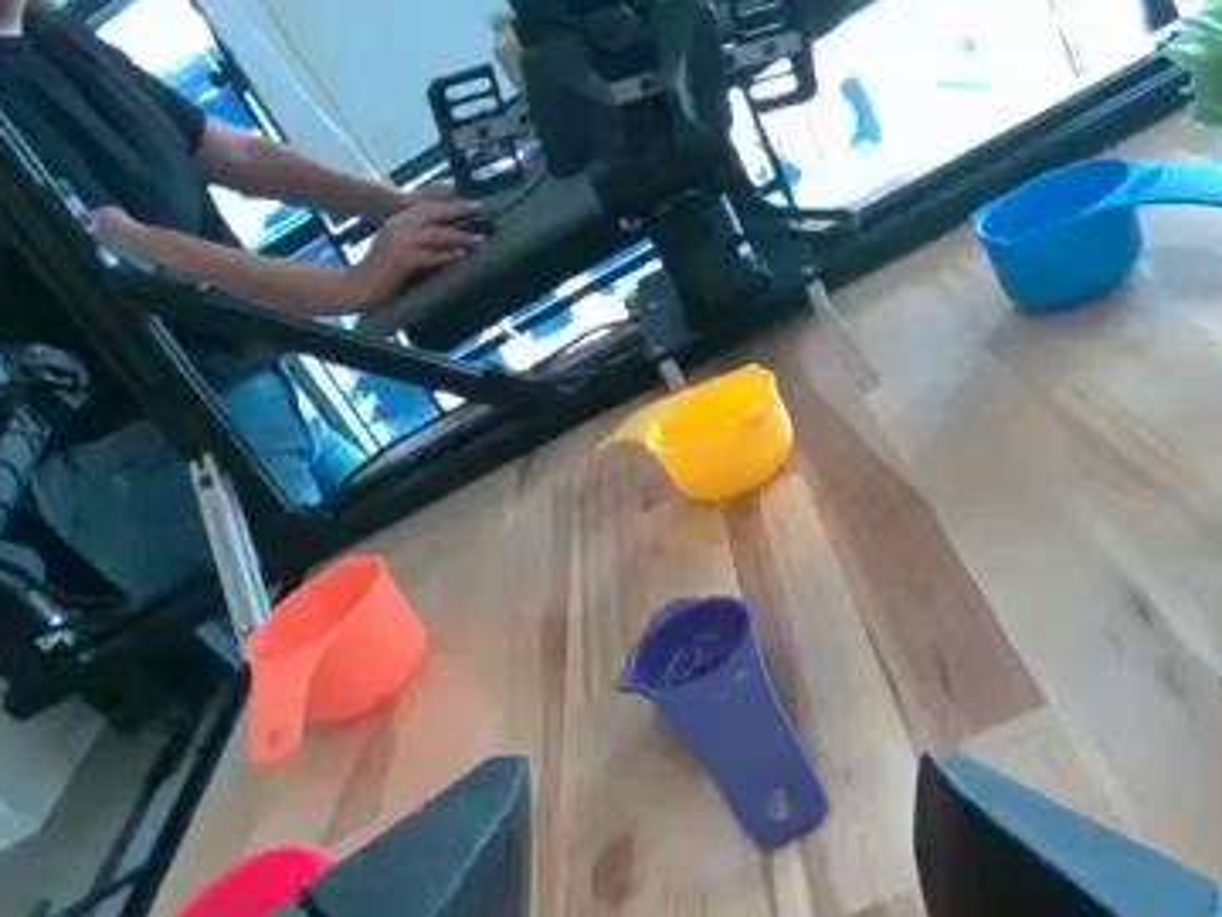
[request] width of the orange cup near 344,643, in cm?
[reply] That'd be about 9.3 centimeters.
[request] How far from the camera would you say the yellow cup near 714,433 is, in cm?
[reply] I'd estimate 58.3 centimeters.
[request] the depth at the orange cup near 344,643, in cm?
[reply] Roughly 55.7 centimeters.
